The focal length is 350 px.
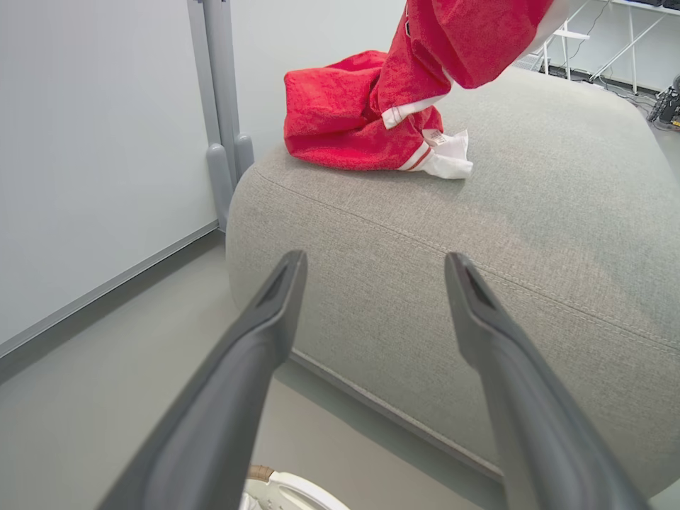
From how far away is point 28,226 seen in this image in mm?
453

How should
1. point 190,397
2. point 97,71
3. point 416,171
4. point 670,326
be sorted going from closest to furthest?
point 190,397 → point 670,326 → point 416,171 → point 97,71

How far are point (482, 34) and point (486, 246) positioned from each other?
0.170 m

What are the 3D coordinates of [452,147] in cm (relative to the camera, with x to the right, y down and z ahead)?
(12.6, -11.9, 36.9)

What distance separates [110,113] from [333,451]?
55.7cm

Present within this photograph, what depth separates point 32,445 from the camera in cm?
45.3

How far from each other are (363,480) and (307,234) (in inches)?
13.13

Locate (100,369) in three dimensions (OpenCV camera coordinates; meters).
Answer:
(-0.363, 0.174, 0.543)

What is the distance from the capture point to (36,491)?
1.359 feet

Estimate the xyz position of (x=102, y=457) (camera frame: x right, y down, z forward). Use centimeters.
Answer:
(-30.1, 25.8, 45.0)

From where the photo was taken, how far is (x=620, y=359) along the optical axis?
253 millimetres

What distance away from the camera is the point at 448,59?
26.7 cm

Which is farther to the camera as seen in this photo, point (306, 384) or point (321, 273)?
point (306, 384)

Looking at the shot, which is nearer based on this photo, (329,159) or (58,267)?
(329,159)

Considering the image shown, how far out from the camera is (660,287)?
263mm

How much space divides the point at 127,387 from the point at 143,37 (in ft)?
1.648

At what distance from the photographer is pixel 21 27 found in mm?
365

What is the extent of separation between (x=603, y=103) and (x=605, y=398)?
0.695 metres

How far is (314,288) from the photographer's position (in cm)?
37.2

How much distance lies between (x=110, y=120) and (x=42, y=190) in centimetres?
12.7

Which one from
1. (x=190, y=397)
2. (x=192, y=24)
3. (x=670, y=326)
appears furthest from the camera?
(x=192, y=24)

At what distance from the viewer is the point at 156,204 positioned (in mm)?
603

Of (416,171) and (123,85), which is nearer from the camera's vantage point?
(416,171)
